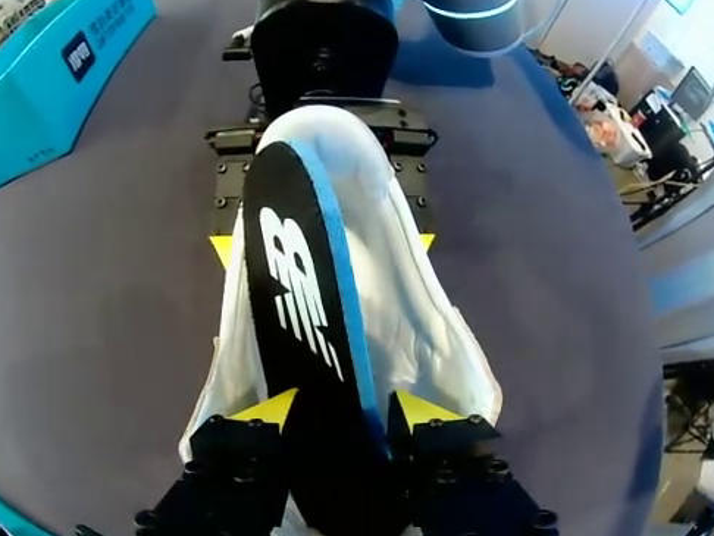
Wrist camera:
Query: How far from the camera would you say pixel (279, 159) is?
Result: It's 94 millimeters away.
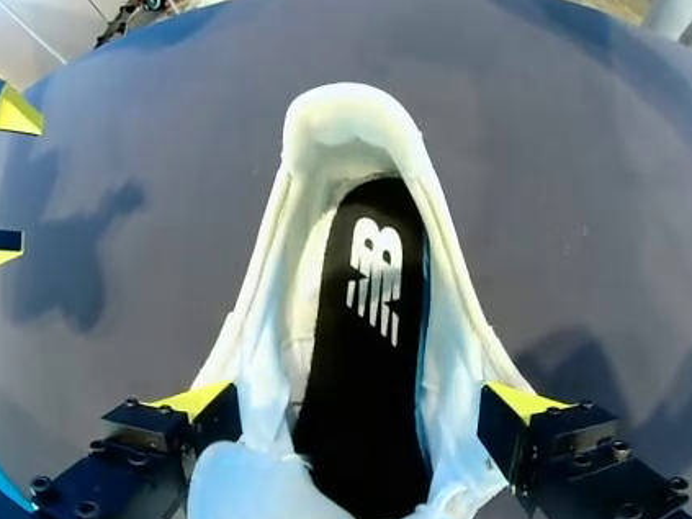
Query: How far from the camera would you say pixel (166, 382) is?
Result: It's 215 millimeters away.
